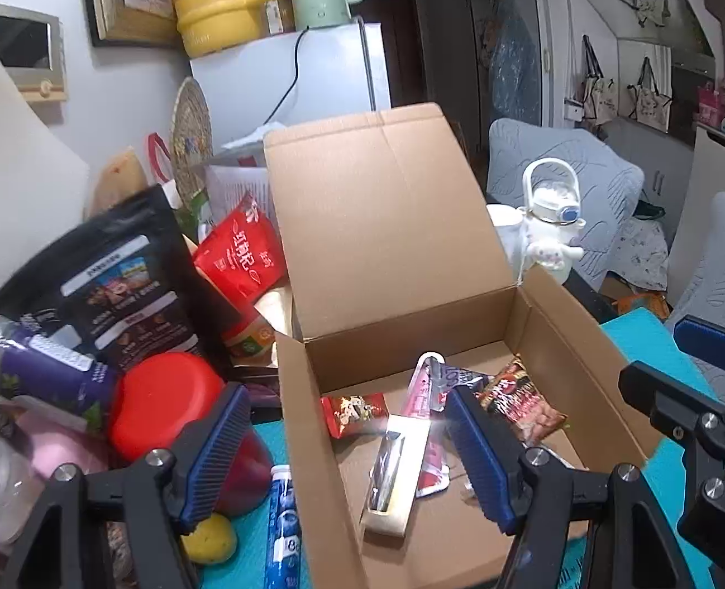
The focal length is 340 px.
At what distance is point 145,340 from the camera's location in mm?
254

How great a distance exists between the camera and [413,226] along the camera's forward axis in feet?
1.138

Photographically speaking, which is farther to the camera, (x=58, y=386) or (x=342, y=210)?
(x=342, y=210)

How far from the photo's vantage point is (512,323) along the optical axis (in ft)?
1.209

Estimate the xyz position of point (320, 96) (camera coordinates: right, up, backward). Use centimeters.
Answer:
(-10.3, 51.6, -78.3)

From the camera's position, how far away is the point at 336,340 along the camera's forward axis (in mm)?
321

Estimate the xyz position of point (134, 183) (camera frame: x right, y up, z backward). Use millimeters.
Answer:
(-183, 91, -223)

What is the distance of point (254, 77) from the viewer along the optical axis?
2.358 ft

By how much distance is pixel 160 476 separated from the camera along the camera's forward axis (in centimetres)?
6.2

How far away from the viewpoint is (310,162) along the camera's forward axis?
1.175 feet

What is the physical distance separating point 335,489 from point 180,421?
0.399 ft

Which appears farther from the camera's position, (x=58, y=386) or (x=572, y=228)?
(x=572, y=228)

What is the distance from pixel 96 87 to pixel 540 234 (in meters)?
0.776

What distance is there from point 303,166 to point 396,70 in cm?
361.2

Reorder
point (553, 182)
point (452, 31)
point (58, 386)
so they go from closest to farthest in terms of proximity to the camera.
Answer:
point (58, 386) < point (553, 182) < point (452, 31)

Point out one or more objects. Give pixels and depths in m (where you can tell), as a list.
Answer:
- window (390, 478)
- open brown cardboard box (596, 366): 0.242 m
- teal mat (245, 578): 0.213 m
- small red snack packet (354, 413): 0.305 m
- brown-and-gold peanut bag (521, 399): 0.246 m

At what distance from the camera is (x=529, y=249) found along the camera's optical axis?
0.446m

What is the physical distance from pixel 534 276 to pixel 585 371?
0.362 ft
